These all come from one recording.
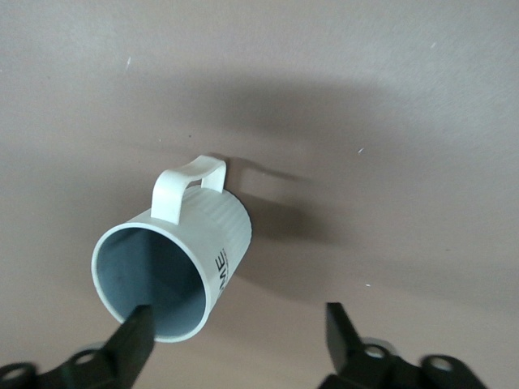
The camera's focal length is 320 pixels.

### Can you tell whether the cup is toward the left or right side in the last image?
Left

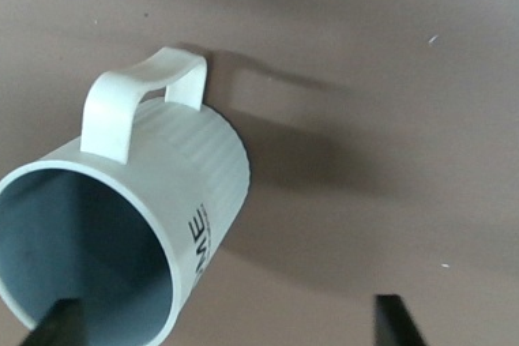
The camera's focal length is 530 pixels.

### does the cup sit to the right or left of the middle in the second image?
Left

